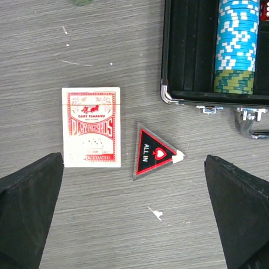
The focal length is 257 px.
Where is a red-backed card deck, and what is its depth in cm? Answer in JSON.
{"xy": [91, 126], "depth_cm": 28.9}
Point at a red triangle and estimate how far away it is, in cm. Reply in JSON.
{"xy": [155, 151], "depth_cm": 30.1}
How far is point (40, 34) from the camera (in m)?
0.301
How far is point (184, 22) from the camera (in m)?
0.285
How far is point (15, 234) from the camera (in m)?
0.092
